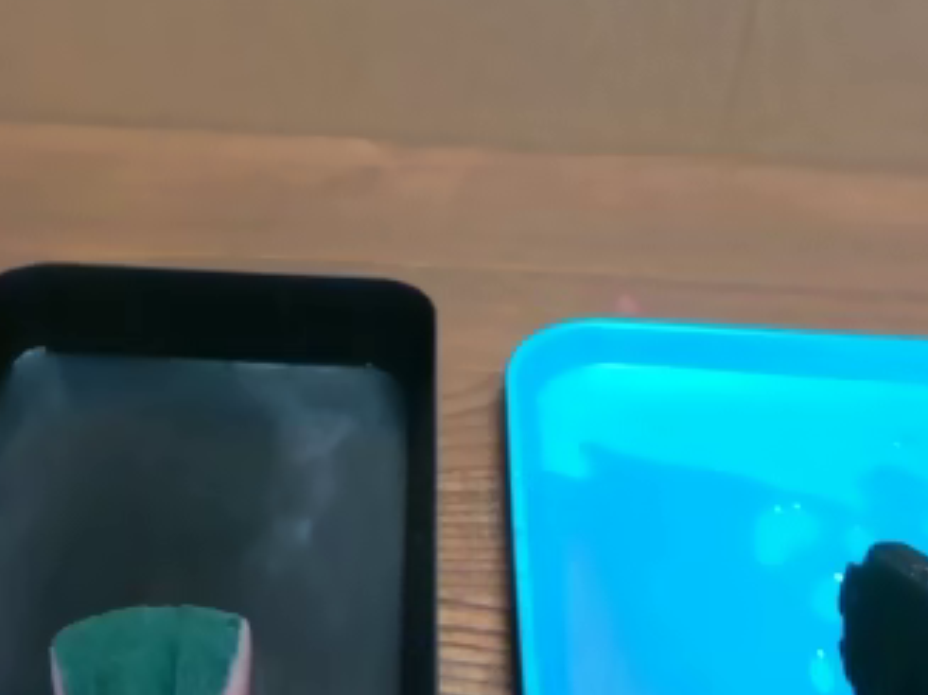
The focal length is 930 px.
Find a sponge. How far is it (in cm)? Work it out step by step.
Location: (148, 662)
Edge pixels: (55, 686), (248, 686)
Apparent size = 248 − 55 = 193 px
Real size ≈ 4.9 cm
Distance from the camera = focal length × real size / apparent size = 930 × 4.9 / 193 = 23.6 cm
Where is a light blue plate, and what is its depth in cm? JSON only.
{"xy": [727, 452], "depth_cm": 35.9}
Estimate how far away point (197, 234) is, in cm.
50.3
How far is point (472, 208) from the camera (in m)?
0.541
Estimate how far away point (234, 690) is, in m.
0.239
